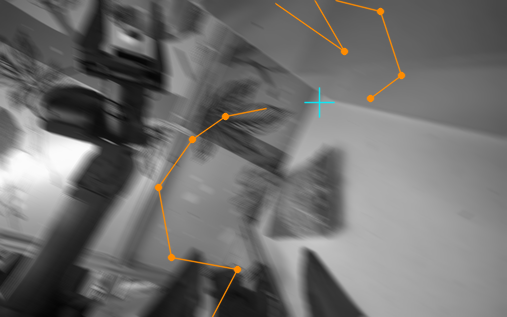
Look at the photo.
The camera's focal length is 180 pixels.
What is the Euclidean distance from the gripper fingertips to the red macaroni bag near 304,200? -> 31.8 centimetres
